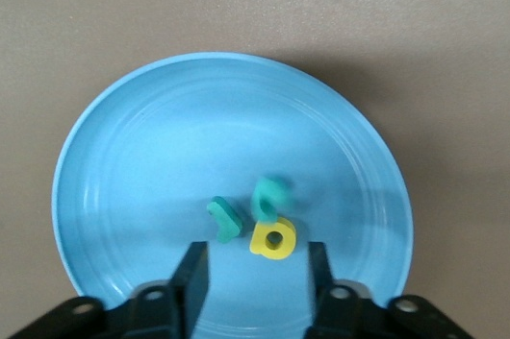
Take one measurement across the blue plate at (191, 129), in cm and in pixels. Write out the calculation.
Physical size ≈ 19.1 cm
Opposite edges: (53, 197), (408, 202)
Size in pixels = √((408 − 53)² + (202 − 197)²) = 355 px
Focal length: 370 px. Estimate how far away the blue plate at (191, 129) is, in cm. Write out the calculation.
Depth = focal length × physical size ÷ size in pixels = 370 × 19.1 ÷ 355 = 19.9 cm
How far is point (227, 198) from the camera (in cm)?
21.7
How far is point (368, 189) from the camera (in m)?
0.200
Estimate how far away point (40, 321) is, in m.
0.102
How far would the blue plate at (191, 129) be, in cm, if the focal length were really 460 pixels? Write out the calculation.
Depth = focal length × physical size ÷ size in pixels = 460 × 19.1 ÷ 355 = 24.7 cm
